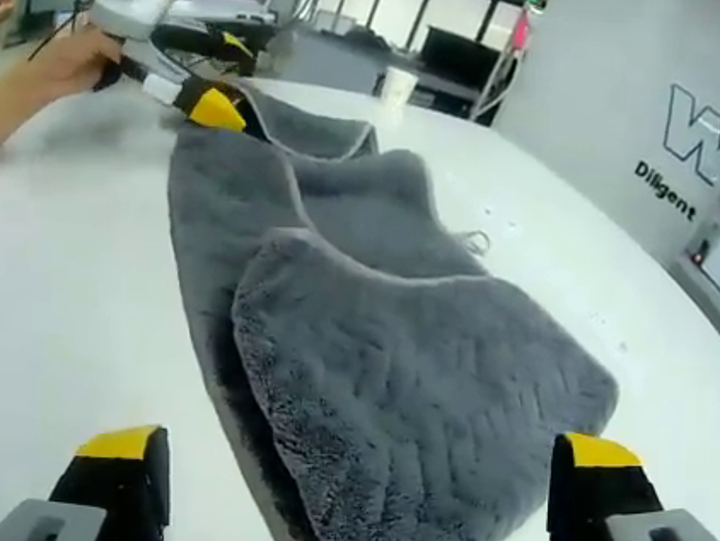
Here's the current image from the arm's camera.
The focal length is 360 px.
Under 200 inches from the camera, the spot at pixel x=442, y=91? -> yes
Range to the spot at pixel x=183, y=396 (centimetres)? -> The camera is 14.2 centimetres from the spot at pixel x=183, y=396.
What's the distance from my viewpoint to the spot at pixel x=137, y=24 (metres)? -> It's 0.192 metres away.
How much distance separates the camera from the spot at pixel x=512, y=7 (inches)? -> Estimated at 105.6 inches.
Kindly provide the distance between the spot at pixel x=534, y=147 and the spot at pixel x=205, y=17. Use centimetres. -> Estimated: 255.6 centimetres.
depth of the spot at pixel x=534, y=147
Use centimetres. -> Close to 236.7 centimetres.
